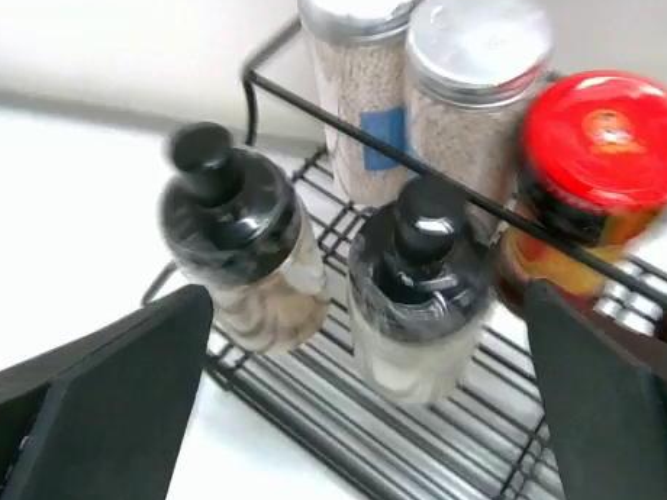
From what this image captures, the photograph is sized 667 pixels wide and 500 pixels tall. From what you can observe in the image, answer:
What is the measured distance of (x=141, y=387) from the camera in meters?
0.11

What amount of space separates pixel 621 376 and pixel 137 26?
1.688ft

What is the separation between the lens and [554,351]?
0.12m

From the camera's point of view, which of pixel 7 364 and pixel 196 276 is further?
pixel 7 364

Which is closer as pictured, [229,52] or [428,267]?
[428,267]

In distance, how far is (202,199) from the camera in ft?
0.74

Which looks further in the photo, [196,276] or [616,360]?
[196,276]

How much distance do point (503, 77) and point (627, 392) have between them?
5.93 inches

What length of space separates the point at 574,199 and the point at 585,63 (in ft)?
0.84

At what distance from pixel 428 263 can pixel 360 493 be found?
0.27 m

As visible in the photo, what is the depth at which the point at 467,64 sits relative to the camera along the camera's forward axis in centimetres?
21.0

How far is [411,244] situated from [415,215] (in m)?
0.01

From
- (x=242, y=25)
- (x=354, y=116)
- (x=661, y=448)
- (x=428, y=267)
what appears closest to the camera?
(x=661, y=448)

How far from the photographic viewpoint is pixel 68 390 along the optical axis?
89 millimetres

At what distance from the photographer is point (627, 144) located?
7.95 inches

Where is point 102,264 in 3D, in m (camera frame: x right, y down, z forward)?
(-0.205, 0.012, 0.532)

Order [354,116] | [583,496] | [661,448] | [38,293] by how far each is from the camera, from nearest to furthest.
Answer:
[661,448] < [583,496] < [354,116] < [38,293]

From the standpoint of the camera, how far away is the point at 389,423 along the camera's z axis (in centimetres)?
43.5

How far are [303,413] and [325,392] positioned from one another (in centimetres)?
2.3

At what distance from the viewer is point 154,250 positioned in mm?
532

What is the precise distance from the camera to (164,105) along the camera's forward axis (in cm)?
59.2

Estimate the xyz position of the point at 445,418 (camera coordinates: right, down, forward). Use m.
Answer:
(0.085, 0.126, 0.430)

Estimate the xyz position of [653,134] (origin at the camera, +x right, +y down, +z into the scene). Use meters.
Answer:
(0.120, -0.043, 0.202)
